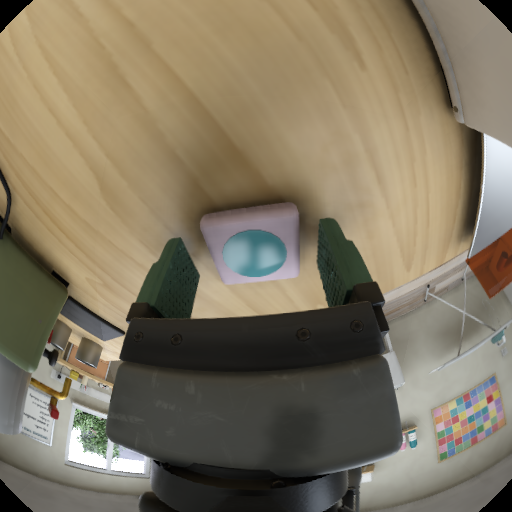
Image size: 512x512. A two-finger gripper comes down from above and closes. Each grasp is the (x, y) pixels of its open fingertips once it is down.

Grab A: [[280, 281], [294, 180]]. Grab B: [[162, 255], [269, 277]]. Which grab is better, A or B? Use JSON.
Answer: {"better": "A", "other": "slips"}

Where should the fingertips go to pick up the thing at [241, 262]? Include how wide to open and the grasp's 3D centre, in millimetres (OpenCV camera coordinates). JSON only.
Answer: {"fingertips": [[198, 250], [314, 236]], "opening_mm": 82, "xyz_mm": [-1, -9, 139]}

